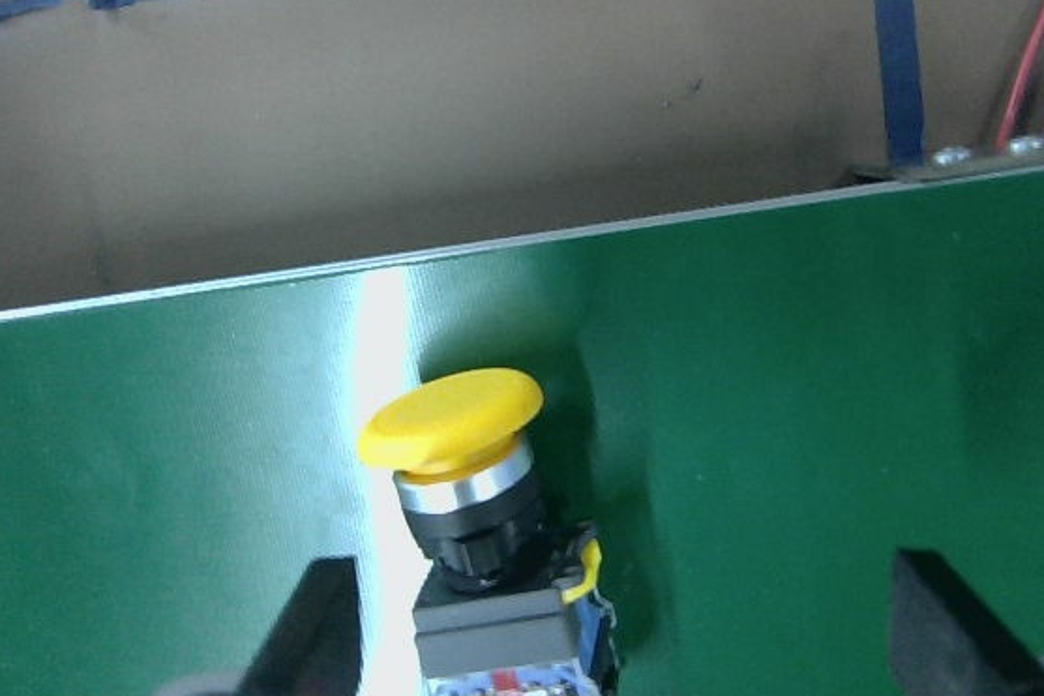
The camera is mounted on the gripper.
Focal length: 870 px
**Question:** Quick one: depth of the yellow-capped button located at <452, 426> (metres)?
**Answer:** 0.172

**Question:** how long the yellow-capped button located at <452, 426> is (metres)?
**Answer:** 0.039

